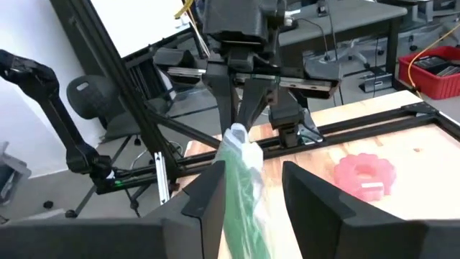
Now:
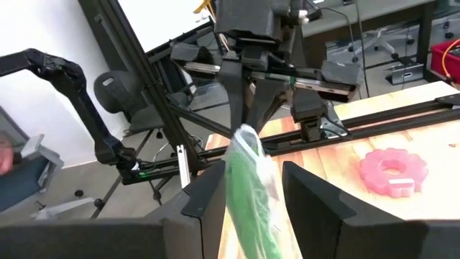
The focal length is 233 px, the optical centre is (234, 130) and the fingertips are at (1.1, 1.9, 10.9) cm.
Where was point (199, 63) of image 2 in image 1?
[182, 68]
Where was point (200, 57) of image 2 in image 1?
[184, 61]
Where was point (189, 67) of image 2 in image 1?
[172, 72]
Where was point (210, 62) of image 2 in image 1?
[193, 67]
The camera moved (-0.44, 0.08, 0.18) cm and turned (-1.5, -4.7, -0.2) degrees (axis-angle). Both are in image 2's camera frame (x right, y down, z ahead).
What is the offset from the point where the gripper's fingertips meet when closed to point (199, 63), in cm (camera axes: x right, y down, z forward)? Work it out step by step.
In image 1: (182, 68)
Lens distortion: small
With the camera's turn undone = (182, 68) rotated by (1.5, 4.7, 0.2) degrees = (202, 62)
Shift in x = 202 - 199 = 3 px, too small to triangulate
Depth by eye: about 24.6 cm
Right of the camera = (x - centre x) * depth / focal length = (199 - 234) * 24.6 / 233 = -3.7 cm
Down from the camera = (y - centre y) * depth / focal length = (63 - 130) * 24.6 / 233 = -7.1 cm
From the fingertips = (right, down, depth) - fingertips = (-3.7, -7.1, 24.6) - (1.1, 1.9, 10.9) = (-4.8, -9.0, 13.7) cm
Between the fingers? no
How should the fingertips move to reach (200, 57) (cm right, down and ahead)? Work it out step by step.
In image 1: (184, 61)
Lens distortion: small
With the camera's turn undone = (184, 61) rotated by (1.5, 4.7, 0.2) degrees = (204, 55)
Shift in x = 204 - 200 = 4 px, too small to triangulate
Depth by eye: about 24.0 cm
Right of the camera = (x - centre x) * depth / focal length = (200 - 234) * 24.0 / 233 = -3.5 cm
Down from the camera = (y - centre y) * depth / focal length = (57 - 130) * 24.0 / 233 = -7.5 cm
From the fingertips = (right, down, depth) - fingertips = (-3.5, -7.5, 24.0) - (1.1, 1.9, 10.9) = (-4.6, -9.4, 13.1) cm
Between the fingers? no
